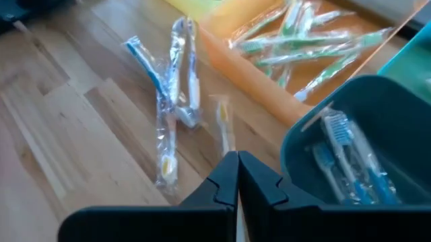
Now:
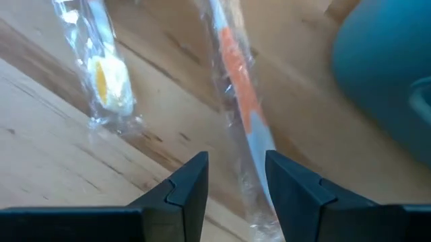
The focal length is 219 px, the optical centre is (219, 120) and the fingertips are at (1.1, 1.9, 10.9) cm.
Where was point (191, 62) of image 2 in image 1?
[207, 164]
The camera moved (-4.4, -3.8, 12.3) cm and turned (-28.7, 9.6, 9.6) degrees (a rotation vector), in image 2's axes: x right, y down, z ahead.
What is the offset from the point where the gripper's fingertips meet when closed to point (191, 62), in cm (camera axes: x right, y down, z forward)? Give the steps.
In image 1: (207, 164)
Lens distortion: small
Corrected for the turn = (207, 164) rotated by (28.7, -9.6, -9.6) degrees = (166, 56)
Disparity in x = 166 − 191 = -25 px
Pixels from centre = 166 − 219 = -53 px
Depth = (focal length × move right − pixels from centre × move ahead) / disparity = (219 × (-4.4) − (-53) × 12.3) / (-25) = (-963.6 − (-651.9)) / (-25) = -311.7 / (-25) = 12.5 cm
Right of the camera = (x − centre x) × depth / focal length = (191 − 219) × 12.5 / 219 = -1.6 cm
Down from the camera = (y − centre y) × depth / focal length = (62 − 120) × 12.5 / 219 = -3.3 cm
From the fingertips = (right, down, depth) − fingertips = (-1.6, -3.3, 12.5) − (1.1, 1.9, 10.9) = (-2.7, -5.2, 1.6) cm
Between the fingers? no
